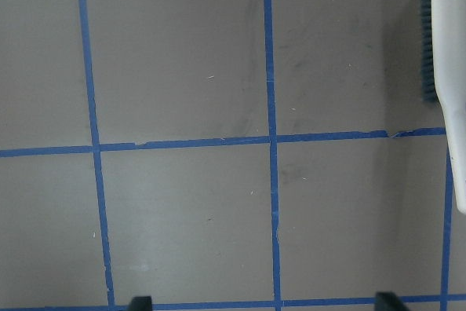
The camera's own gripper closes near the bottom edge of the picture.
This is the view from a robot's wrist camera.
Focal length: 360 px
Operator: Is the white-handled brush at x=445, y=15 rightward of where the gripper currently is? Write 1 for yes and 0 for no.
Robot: 1
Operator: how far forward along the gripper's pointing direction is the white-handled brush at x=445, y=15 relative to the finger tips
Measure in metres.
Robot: about 0.275 metres
